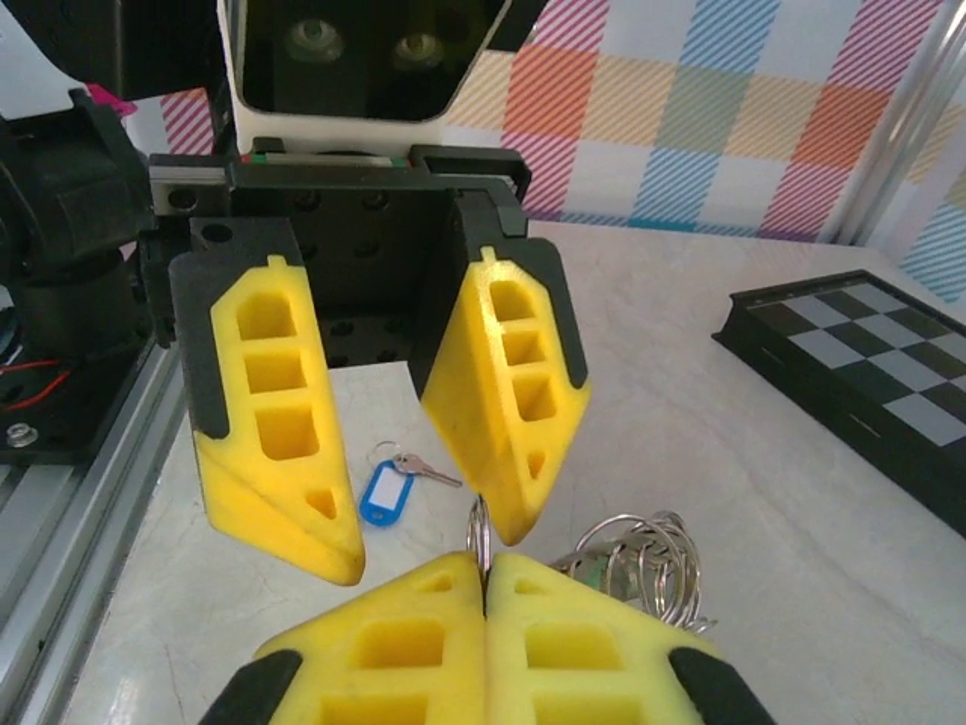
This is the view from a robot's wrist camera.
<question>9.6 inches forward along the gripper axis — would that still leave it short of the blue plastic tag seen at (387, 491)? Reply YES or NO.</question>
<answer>NO.</answer>
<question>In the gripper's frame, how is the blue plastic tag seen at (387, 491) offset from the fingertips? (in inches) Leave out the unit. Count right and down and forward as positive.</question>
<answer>[-2.0, 5.2, 7.6]</answer>
